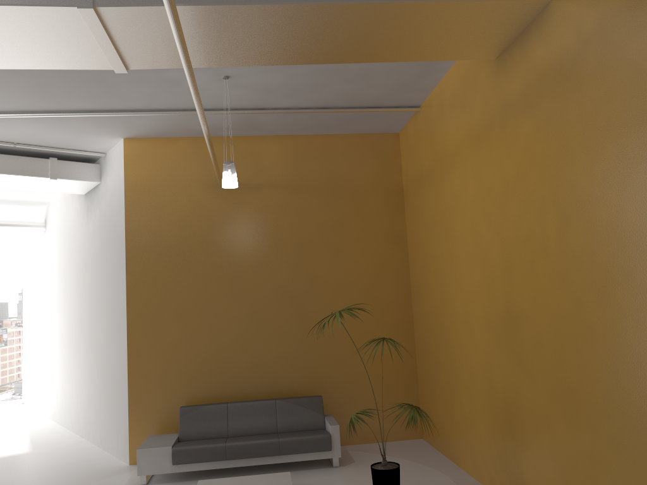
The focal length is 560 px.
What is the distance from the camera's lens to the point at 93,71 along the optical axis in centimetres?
580

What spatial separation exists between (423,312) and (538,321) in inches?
124

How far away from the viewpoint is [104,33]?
13.3 feet

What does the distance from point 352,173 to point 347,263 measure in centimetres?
133

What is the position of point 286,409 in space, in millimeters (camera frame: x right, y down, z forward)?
(-488, 2208, 7404)

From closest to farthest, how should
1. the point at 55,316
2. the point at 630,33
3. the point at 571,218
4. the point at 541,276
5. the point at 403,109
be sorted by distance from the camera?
the point at 630,33 → the point at 571,218 → the point at 541,276 → the point at 403,109 → the point at 55,316

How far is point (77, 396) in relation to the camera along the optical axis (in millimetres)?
9726

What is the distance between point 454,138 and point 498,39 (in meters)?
1.61

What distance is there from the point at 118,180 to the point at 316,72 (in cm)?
363

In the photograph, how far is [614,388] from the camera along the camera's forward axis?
11.8 ft

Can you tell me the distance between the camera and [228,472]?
6884mm

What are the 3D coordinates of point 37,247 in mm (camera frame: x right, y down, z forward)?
(-6586, 124, 12908)

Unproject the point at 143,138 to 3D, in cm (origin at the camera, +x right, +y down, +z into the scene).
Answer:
(-258, -149, 803)

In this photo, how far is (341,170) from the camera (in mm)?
8311

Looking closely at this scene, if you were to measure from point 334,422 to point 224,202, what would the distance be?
11.1 ft

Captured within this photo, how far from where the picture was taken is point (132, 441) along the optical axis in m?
7.52

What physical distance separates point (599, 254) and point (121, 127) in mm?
6177

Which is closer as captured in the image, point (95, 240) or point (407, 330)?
point (407, 330)

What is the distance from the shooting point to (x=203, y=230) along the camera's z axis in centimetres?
797

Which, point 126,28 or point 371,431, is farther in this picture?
point 371,431

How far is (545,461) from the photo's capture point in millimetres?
4528

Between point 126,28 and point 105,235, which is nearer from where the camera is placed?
point 126,28

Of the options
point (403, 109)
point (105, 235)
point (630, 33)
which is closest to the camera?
point (630, 33)
